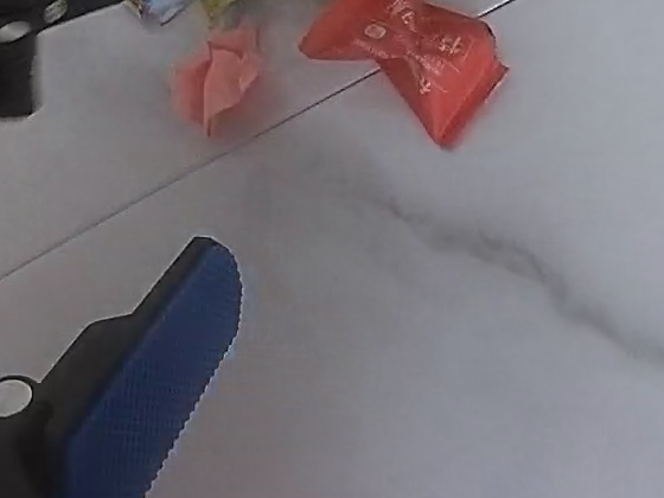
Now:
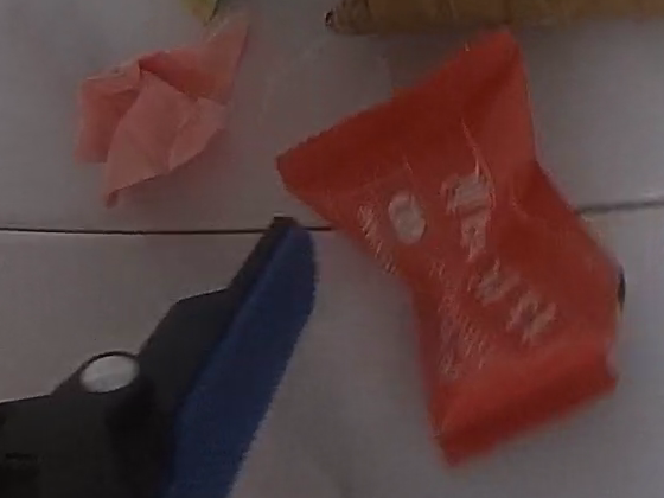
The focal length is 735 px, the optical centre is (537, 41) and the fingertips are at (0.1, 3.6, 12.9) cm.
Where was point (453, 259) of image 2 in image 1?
[405, 33]
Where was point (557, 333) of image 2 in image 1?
[466, 49]
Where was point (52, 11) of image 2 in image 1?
[121, 77]
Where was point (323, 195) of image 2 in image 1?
[329, 48]
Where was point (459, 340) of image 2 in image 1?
[424, 67]
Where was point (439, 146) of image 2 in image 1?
out of view
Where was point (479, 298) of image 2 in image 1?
[424, 46]
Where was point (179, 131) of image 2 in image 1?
[240, 71]
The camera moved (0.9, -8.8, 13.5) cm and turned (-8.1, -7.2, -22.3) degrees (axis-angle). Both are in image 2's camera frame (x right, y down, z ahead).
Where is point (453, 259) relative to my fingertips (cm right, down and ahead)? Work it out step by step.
Match in image 1: (405, 33)
Lens distortion: small
Corrected for the turn = (405, 33) rotated by (8.1, 7.2, 22.3) degrees = (528, -101)
Parallax in y = -101 - 259 = -360 px
Pixels from centre = -101 - 41 = -142 px
Depth = (focal length * move down - pixels from centre * move ahead) / parallax = (735 * (-8.8) - (-142) * 13.5) / (-360) = (-6468 - (-1917)) / (-360) = -4551 / (-360) = 12.6 cm
Right of the camera: about -1.5 cm
Down from the camera: about 3.9 cm
Offset = (right, down, depth) - fingertips = (-1.5, 3.9, 12.6) - (0.1, 3.6, 12.9) = (-1.6, 0.3, -0.3) cm
If I closed now, would that point be between the fingertips? yes
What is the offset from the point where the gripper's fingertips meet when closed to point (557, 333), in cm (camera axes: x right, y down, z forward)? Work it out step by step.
Match in image 1: (466, 49)
Lens distortion: large, but it has little effect on this depth
Corrected for the turn = (466, 49) rotated by (8.1, 7.2, 22.3) degrees = (579, -63)
Parallax in y = -63 - 333 = -396 px
Pixels from centre = -63 - 41 = -104 px
Depth = (focal length * move down - pixels from centre * move ahead) / parallax = (735 * (-8.8) - (-104) * 13.5) / (-396) = (-6468 - (-1404)) / (-396) = -5064 / (-396) = 12.8 cm
Right of the camera: about 0.4 cm
Down from the camera: about 5.4 cm
Offset = (right, down, depth) - fingertips = (0.4, 5.4, 12.8) - (0.1, 3.6, 12.9) = (0.3, 1.8, -0.1) cm
If I closed now, would that point be between the fingertips? maybe
